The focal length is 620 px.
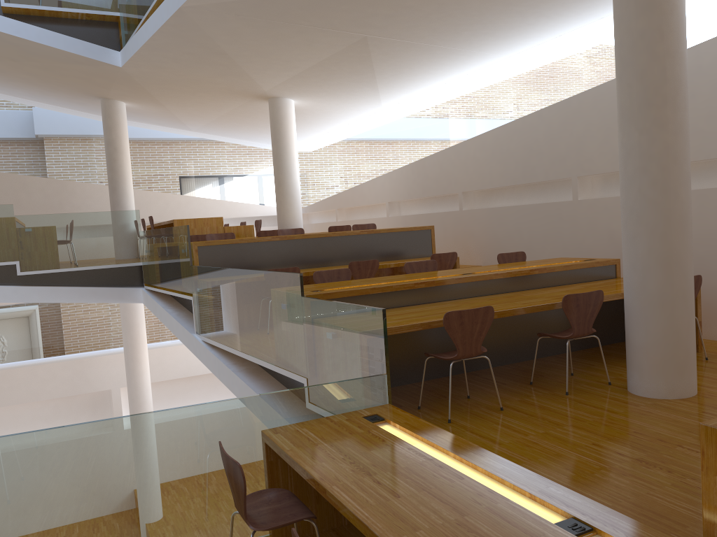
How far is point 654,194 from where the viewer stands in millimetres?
3951

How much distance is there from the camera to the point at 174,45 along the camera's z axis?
24.7 ft

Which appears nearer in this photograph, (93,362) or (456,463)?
(456,463)

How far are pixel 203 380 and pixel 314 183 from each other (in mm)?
5232

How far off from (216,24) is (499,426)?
520cm

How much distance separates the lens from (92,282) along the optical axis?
906 cm

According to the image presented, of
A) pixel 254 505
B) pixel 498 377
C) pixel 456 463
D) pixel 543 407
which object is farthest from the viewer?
pixel 498 377

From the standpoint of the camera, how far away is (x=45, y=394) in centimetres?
1261

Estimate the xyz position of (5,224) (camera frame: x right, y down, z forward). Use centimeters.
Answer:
(-472, -59, 832)

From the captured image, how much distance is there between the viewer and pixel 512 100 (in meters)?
7.97

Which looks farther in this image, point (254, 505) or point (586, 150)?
point (586, 150)

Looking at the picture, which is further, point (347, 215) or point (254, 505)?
point (347, 215)

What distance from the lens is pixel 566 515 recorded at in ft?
6.96

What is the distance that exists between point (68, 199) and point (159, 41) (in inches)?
254

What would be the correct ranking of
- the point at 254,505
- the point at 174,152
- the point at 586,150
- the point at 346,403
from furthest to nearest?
the point at 174,152, the point at 586,150, the point at 346,403, the point at 254,505

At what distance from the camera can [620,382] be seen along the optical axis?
448 cm

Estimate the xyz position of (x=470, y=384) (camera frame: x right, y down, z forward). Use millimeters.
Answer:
(853, 880, 4714)

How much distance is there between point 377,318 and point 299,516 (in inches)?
48.6

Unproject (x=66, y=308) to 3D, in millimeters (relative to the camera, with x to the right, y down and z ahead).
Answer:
(-6096, 825, 12949)

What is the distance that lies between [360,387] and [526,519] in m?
1.52

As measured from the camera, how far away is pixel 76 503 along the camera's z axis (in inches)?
117

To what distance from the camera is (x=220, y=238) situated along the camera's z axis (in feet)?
26.5

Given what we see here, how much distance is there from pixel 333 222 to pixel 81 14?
610 centimetres
